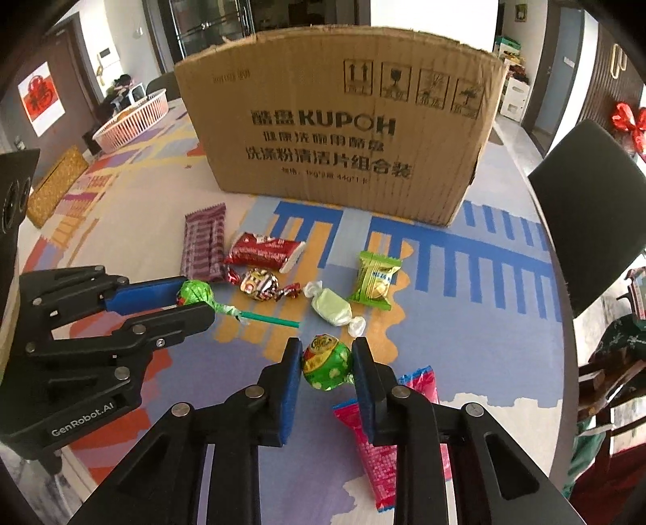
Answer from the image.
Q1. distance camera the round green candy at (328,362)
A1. 105 millimetres

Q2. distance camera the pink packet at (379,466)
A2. 105 millimetres

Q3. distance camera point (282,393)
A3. 78 millimetres

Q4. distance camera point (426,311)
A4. 165 millimetres

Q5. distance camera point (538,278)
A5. 169 millimetres

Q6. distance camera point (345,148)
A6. 159 millimetres

